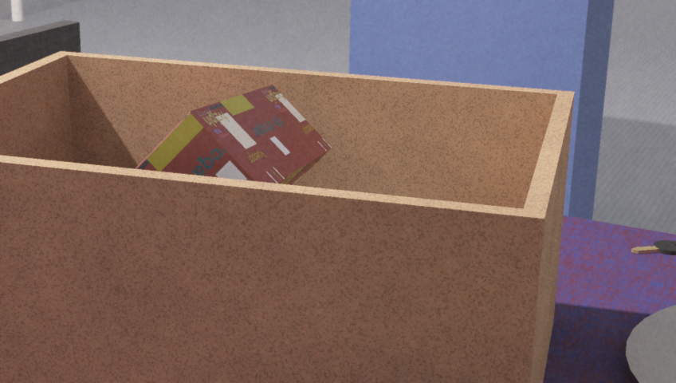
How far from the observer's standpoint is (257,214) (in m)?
0.567

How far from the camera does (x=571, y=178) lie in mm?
2323

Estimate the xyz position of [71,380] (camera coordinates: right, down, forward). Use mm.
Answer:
(-147, 104, 626)

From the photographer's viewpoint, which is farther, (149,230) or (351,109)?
(351,109)

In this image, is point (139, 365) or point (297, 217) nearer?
point (297, 217)

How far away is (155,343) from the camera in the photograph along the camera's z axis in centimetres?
60.5

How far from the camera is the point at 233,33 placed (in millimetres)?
5043

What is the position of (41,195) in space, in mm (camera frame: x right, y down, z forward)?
(-154, 2, 595)

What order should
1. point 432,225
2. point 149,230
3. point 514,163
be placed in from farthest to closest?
point 514,163
point 149,230
point 432,225

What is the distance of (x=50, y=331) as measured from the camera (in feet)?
2.033

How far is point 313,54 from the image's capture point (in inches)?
183.71

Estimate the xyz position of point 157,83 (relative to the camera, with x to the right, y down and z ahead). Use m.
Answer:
(-0.132, -0.079, 0.832)

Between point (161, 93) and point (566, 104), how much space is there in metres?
0.294

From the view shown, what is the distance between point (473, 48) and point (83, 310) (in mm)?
1808

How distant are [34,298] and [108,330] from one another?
0.045 metres

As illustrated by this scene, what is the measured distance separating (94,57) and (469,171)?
0.287 meters

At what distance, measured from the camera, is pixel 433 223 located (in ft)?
1.790

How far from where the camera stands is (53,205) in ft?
1.951

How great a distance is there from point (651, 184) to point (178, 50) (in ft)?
7.318

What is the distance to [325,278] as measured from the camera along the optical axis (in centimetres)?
56.9

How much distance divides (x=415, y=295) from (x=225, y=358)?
110 mm

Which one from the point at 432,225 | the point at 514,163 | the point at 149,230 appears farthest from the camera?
the point at 514,163
